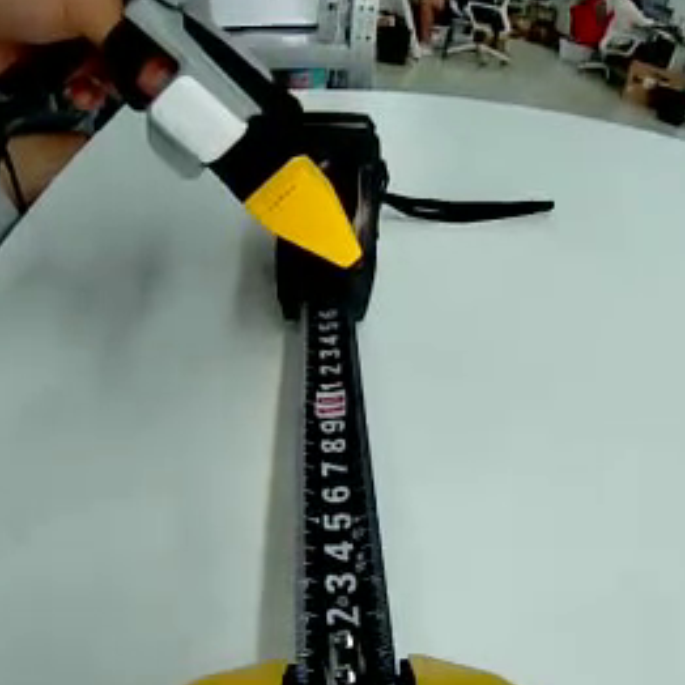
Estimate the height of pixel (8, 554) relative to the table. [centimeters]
0.0 centimeters.
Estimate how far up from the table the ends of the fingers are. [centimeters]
3.3 centimeters.
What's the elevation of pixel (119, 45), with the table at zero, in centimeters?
13.1 centimeters.
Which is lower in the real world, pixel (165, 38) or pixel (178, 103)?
Pixel (178, 103).
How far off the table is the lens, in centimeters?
16.6 centimeters.
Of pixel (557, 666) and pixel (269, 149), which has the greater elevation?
Pixel (269, 149).
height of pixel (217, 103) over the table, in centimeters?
10.5 centimeters.
